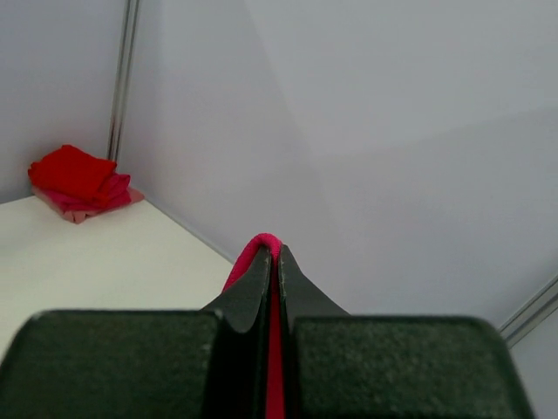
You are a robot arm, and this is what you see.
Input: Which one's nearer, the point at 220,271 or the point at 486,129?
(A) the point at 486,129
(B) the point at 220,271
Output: (A)
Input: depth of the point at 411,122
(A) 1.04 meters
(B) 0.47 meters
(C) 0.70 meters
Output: (C)
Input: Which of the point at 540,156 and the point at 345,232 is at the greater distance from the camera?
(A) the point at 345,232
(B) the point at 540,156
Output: (A)
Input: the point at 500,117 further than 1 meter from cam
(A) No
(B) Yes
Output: (A)
